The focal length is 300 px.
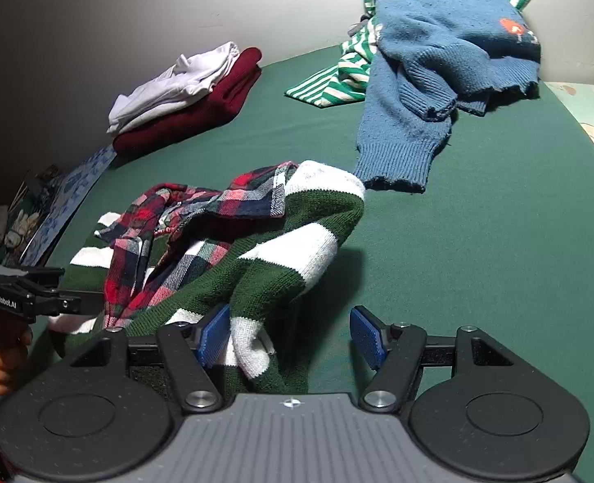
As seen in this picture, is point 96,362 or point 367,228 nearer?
point 96,362

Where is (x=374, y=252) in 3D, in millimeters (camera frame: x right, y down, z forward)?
(52, 8, 203)

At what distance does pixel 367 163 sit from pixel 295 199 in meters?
0.11

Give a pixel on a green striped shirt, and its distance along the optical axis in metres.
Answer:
[336, 84], 0.343 metres

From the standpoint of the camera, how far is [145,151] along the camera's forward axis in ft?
1.59

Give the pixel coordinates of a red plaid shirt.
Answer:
(196, 207)

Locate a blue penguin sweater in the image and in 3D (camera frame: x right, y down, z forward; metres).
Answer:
(438, 52), at (0.141, -0.186, 0.235)

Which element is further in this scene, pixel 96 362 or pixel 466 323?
pixel 466 323

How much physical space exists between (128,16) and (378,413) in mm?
773

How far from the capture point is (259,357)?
11.4cm

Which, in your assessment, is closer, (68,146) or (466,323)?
(466,323)

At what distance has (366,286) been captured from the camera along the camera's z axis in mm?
190

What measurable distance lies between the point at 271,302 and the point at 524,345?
0.14m

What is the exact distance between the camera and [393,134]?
0.27m

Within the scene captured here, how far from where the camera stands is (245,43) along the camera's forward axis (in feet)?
1.70

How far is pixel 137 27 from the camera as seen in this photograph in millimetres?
483

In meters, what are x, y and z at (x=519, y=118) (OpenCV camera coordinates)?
(0.220, -0.120, 0.223)

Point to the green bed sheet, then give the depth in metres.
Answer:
(479,256), 0.170 metres

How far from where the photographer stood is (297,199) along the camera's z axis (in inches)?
6.71

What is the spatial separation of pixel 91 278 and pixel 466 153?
33.0cm

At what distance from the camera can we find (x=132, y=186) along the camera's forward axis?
16.84 inches
